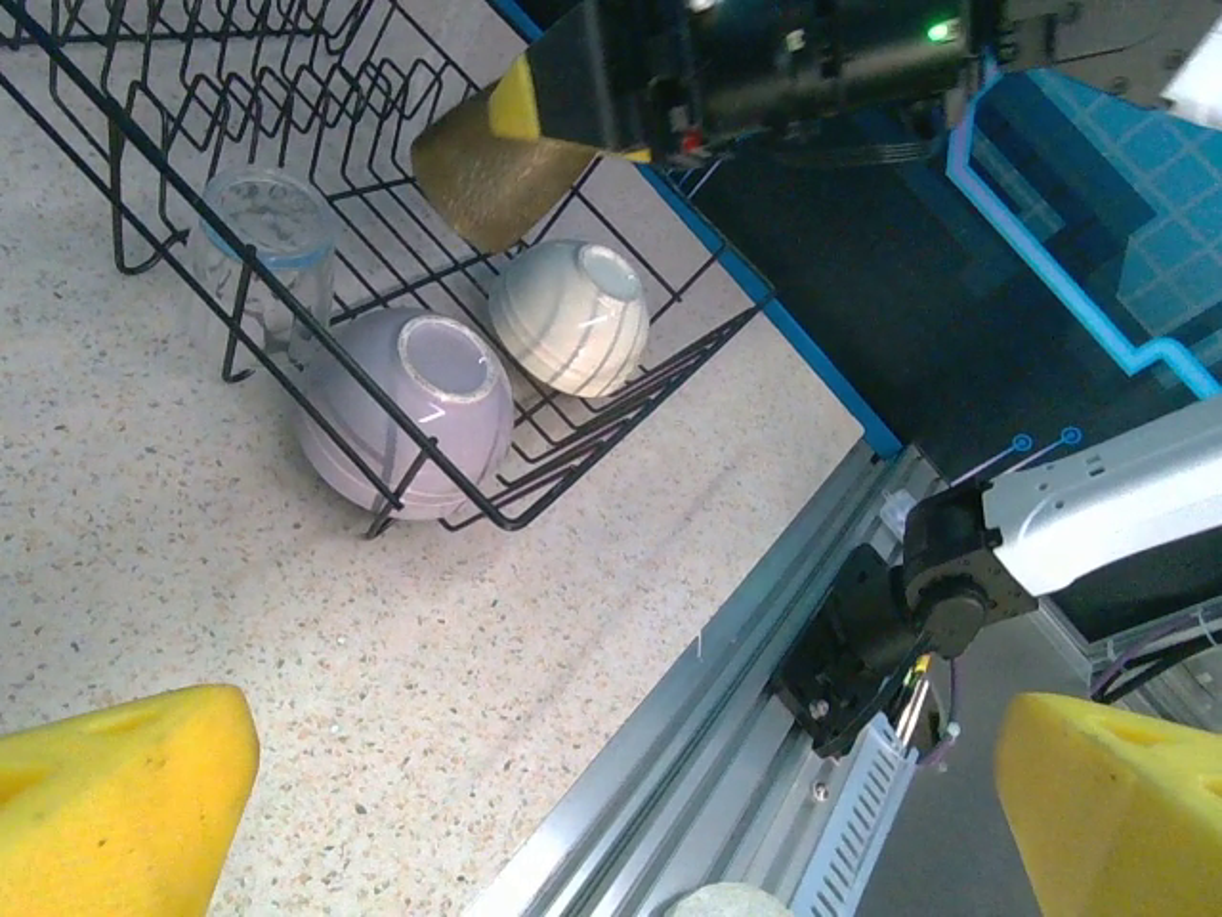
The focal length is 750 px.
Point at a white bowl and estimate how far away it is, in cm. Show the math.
Location: (566, 304)
Edges: (508, 264), (636, 361)
Apparent size = √((636 - 508)² + (361 - 264)²) = 161 px
Physical size ≈ 10.5 cm
Distance from the camera = focal length · physical size / apparent size = 750 · 10.5 / 161 = 48.9 cm
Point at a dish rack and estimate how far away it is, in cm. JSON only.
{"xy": [214, 90], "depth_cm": 47.5}
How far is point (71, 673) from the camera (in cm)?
28.7
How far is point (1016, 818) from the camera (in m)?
0.09
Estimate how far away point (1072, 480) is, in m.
0.42
